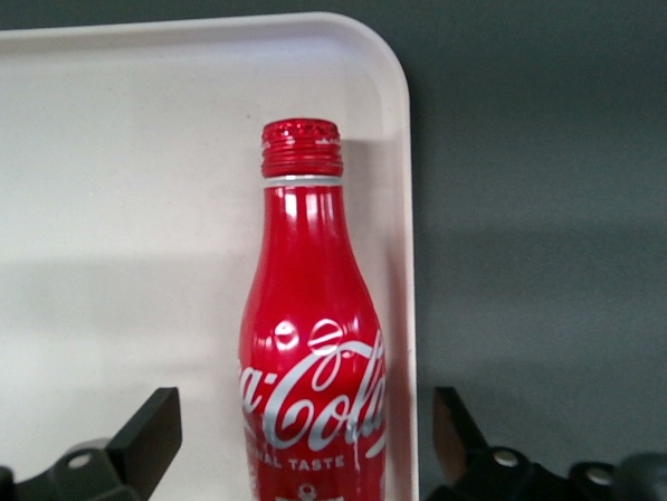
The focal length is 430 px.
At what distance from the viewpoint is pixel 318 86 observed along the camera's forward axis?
0.177 metres

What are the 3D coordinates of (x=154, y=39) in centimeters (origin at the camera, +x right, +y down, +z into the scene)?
(-7.3, -8.6, 17.4)

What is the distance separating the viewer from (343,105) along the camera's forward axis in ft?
0.583

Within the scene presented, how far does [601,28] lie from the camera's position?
175 mm

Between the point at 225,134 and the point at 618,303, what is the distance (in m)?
0.182

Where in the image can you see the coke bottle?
(308, 358)

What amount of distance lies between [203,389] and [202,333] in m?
0.025

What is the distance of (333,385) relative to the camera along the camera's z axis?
0.135 metres

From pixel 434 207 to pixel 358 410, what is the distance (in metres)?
0.089

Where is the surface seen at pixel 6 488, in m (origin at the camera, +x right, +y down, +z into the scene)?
(-0.070, 0.051, 0.091)

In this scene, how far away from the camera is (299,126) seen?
13.9 centimetres

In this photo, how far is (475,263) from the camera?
0.183m

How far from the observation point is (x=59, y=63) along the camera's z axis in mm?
177

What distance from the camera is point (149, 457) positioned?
0.117 m

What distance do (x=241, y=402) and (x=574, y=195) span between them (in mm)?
156
